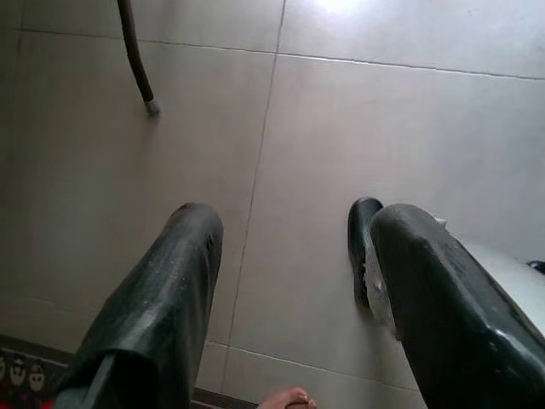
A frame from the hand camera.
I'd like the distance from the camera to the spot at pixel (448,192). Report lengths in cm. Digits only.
63.6
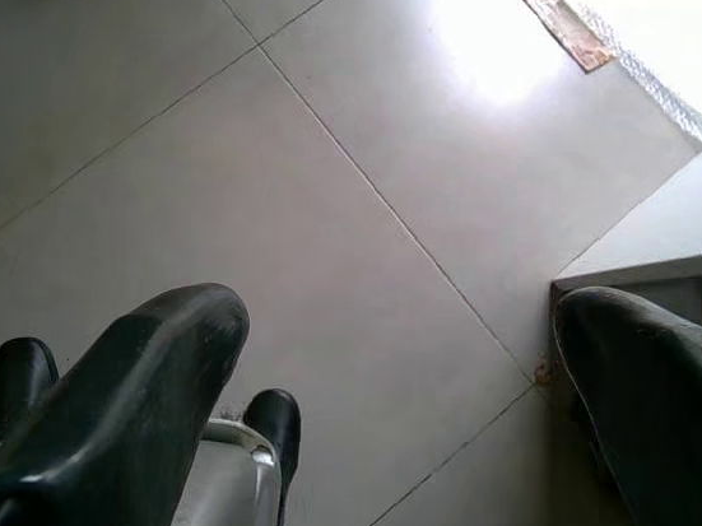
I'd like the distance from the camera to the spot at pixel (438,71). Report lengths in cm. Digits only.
71.7
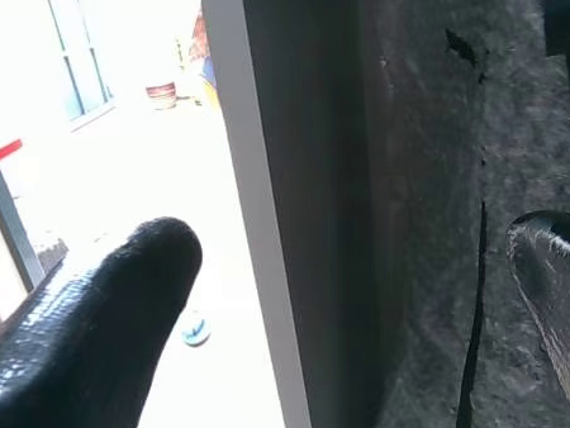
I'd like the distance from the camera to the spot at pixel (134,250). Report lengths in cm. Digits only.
8.4
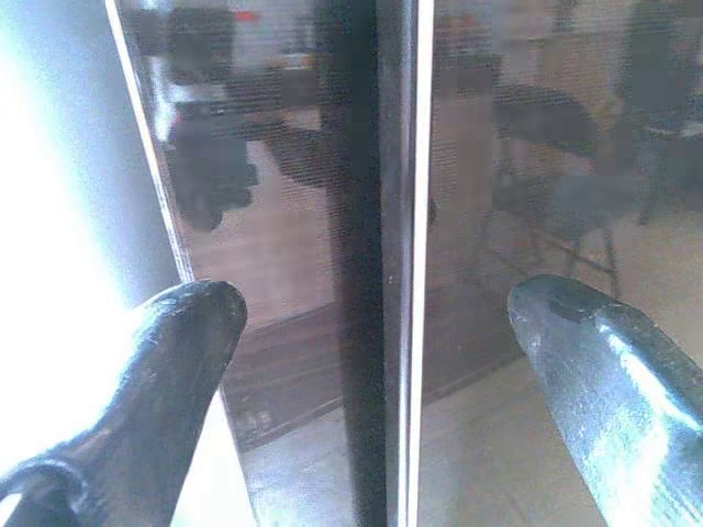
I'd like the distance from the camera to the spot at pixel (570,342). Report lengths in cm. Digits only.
7.7
